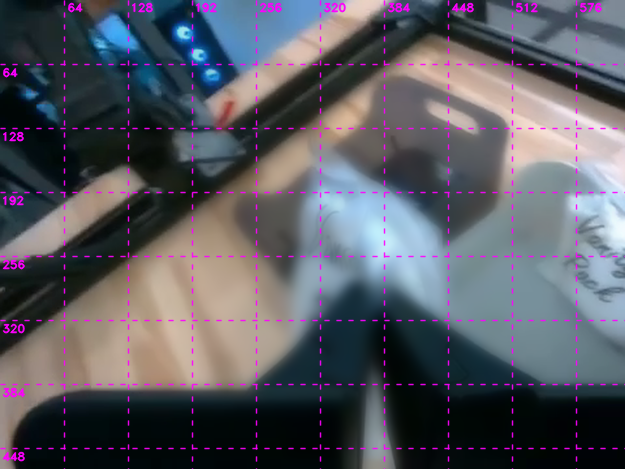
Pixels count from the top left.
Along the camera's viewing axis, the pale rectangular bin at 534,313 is 0.29 m out.
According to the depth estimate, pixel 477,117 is 0.32 m from the camera.
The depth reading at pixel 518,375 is 0.06 m.
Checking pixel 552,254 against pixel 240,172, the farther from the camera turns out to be pixel 240,172.
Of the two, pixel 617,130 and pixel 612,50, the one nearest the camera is pixel 617,130.
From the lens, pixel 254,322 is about 0.38 m away.
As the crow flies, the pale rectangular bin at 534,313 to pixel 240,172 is 0.35 m.
